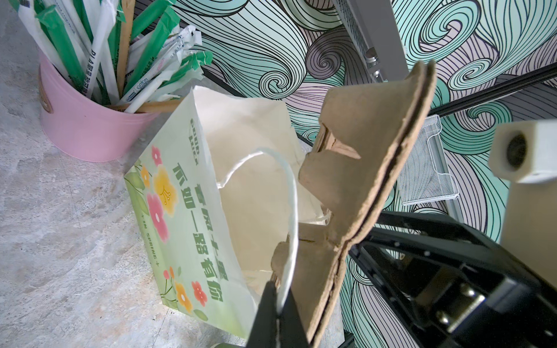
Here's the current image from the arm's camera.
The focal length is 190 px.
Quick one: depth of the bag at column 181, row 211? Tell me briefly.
Estimated at 19.1 cm.

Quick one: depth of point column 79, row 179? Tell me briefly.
Estimated at 27.9 cm.

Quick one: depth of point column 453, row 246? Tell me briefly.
Estimated at 11.7 cm.

